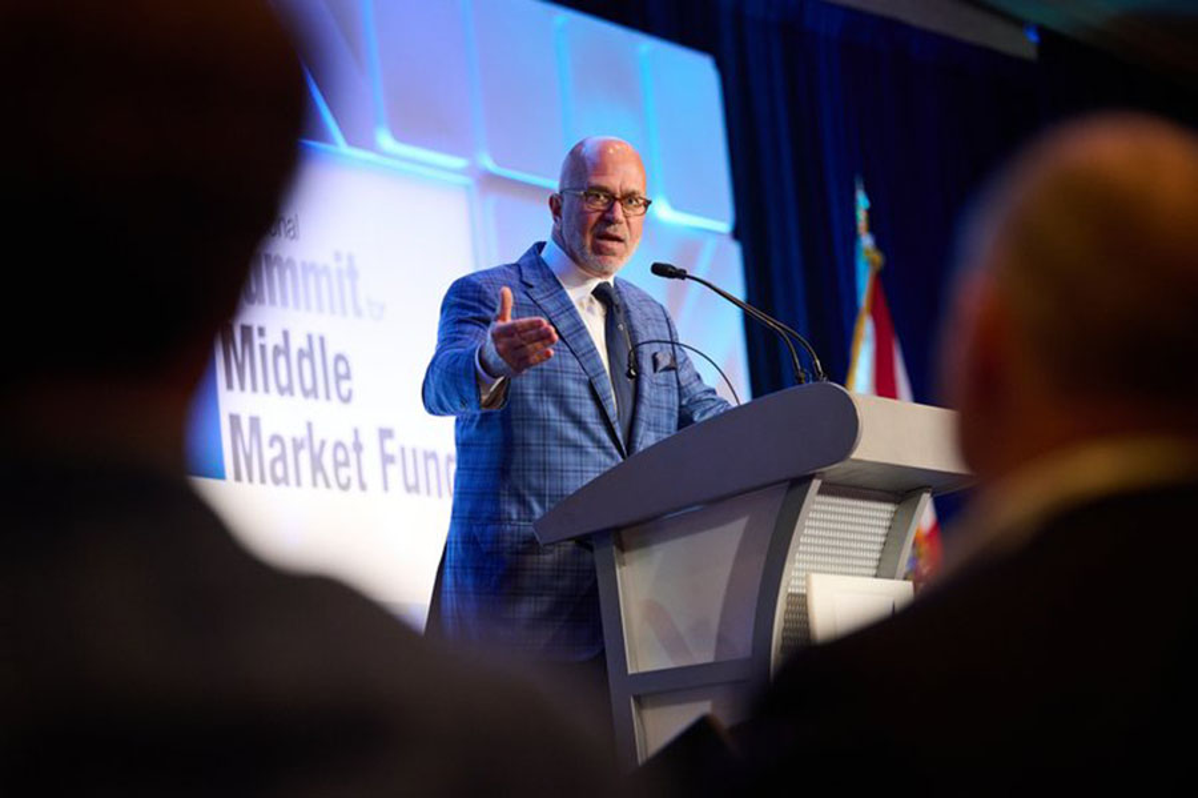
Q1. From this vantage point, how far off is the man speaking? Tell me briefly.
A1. Looks like 3.51 metres.

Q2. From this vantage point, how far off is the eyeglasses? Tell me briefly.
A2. Looks like 3.83 metres.

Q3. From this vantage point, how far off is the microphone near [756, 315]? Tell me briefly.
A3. Looks like 3.48 metres.

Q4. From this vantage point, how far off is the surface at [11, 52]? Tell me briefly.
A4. Looks like 1.64 metres.

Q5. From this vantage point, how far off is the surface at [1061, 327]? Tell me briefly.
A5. Looks like 1.73 metres.

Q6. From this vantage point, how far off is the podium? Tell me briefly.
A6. Looks like 3.02 metres.

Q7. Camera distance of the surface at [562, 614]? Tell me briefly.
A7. Roughly 3.32 metres.

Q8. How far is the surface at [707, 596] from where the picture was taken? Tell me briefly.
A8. The surface at [707, 596] sits about 3.05 metres away.

